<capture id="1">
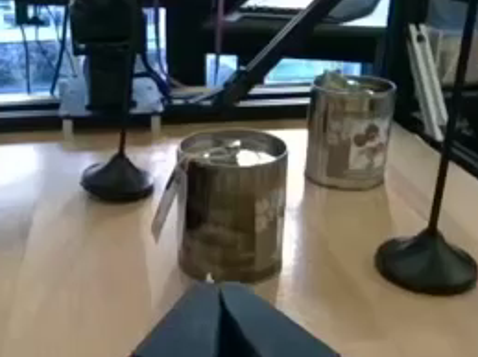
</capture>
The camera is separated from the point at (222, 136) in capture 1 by 43 cm.
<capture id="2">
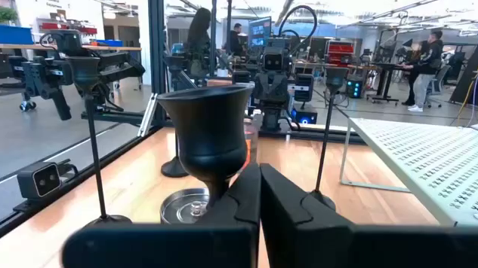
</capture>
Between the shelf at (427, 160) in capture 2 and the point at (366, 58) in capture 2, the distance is 474 cm.
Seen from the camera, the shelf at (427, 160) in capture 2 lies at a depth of 29 cm.
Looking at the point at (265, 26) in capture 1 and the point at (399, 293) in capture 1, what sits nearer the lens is the point at (399, 293) in capture 1.
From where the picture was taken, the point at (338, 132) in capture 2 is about 79 cm away.
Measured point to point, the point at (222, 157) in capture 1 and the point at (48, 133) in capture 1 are 38 cm apart.
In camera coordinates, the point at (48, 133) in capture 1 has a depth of 71 cm.
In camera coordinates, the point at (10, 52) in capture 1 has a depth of 334 cm.
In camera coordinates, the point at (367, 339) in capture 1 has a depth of 37 cm.
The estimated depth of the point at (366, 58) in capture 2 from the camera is 434 cm.
